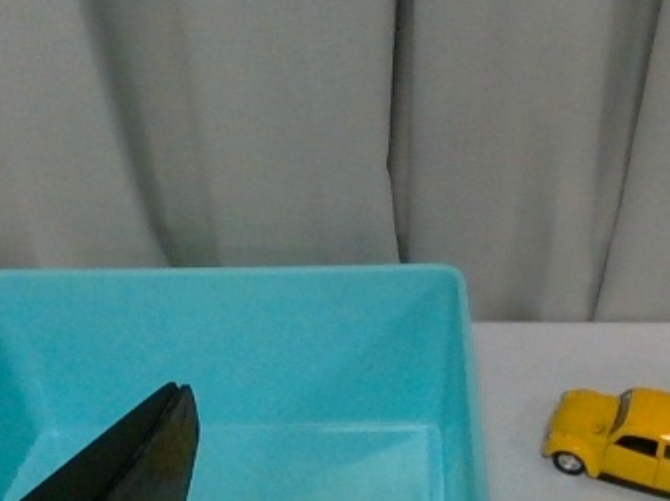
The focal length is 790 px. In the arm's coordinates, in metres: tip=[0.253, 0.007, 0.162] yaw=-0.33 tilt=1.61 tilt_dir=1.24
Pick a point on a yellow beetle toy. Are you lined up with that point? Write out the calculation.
Yellow beetle toy: pixel (655, 446)
Going straight down, the gripper lands: below the picture
Gap right in the picture ≈ 0.106 m
Gap up in the picture ≈ 0.213 m
Picture right, in the arm's axes = (cos(yaw), sin(yaw)) = (cos(-0.33), sin(-0.33)) = (0.946, -0.324)
Picture up, in the arm's axes = (-sin(yaw), cos(yaw)) = (0.324, 0.946)
Move = gap right × picture right + gap up × picture up = 0.106 × (0.946, -0.324) + 0.213 × (0.324, 0.946) = (0.169, 0.167) m
New position = tip + move = (0.253, 0.007) + (0.169, 0.167) = (0.422, 0.174) m
Distance to move = √(0.169² + 0.167²) = 0.238 m
Lined up (within 0.02 m)? 0.238 ≥ 0.02, so no
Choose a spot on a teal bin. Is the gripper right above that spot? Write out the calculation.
Teal bin: pixel (468, 389)
Going straight down, the gripper lands: below the picture
Gap right in the picture ≈ 0.009 m
Gap up in the picture ≈ 0.173 m
Picture right, in the arm's axes = (cos(yaw), sin(yaw)) = (cos(-0.33), sin(-0.33)) = (0.946, -0.324)
Picture up, in the arm's axes = (-sin(yaw), cos(yaw)) = (0.324, 0.946)
Move = gap right × picture right + gap up × picture up = 0.009 × (0.946, -0.324) + 0.173 × (0.324, 0.946) = (0.065, 0.161) m
New position = tip + move = (0.253, 0.007) + (0.065, 0.161) = (0.318, 0.168) m
Distance to move = √(0.065² + 0.161²) = 0.174 m
Lined up (within 0.02 m)? 0.174 ≥ 0.02, so no
